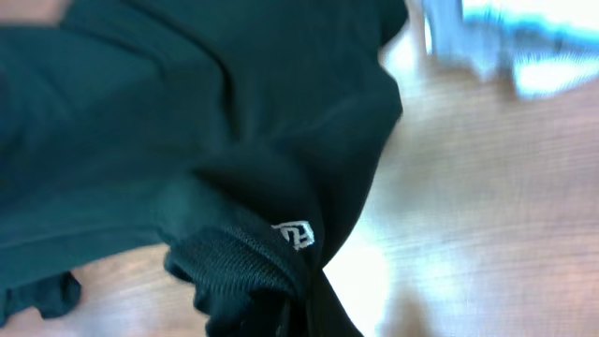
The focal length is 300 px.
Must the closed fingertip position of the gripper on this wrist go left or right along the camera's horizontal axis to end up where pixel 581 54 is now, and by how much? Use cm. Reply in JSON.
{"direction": "right", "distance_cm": 20.5}

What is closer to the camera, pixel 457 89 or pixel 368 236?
pixel 457 89

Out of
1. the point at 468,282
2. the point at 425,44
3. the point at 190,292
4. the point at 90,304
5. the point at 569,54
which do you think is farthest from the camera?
the point at 90,304

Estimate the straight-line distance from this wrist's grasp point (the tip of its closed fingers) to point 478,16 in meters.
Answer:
0.217

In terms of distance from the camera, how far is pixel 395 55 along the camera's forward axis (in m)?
0.310

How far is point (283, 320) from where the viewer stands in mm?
60

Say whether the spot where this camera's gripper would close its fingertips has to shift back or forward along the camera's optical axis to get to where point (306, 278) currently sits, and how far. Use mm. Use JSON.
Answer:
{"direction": "back", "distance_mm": 17}

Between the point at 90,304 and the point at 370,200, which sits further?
the point at 90,304

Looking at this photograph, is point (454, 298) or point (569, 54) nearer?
point (569, 54)

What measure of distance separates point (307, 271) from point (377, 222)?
0.288m

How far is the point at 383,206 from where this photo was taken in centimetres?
34.7

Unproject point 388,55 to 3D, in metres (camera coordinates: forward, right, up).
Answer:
(0.312, 0.095, 0.115)

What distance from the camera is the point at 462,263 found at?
336 millimetres

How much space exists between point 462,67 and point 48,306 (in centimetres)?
70.8

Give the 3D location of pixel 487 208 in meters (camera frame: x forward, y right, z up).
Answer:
(0.317, 0.200, -0.043)

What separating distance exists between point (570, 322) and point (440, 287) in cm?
12.8

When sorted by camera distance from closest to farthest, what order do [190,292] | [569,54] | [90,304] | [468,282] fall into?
1. [569,54]
2. [468,282]
3. [190,292]
4. [90,304]

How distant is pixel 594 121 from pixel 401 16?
0.663 ft

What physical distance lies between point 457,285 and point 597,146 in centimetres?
19.3

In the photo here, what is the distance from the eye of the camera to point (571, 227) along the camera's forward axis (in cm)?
29.9

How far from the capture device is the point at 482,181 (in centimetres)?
31.3

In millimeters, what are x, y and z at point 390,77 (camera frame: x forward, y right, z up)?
(305, 95, 91)

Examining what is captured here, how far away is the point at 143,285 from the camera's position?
0.477m

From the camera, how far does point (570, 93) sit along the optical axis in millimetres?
277

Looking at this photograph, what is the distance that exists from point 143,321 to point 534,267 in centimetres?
55.3

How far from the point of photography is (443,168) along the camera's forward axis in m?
0.321

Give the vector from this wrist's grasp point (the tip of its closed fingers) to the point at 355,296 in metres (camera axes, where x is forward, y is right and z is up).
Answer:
(0.286, 0.074, -0.127)
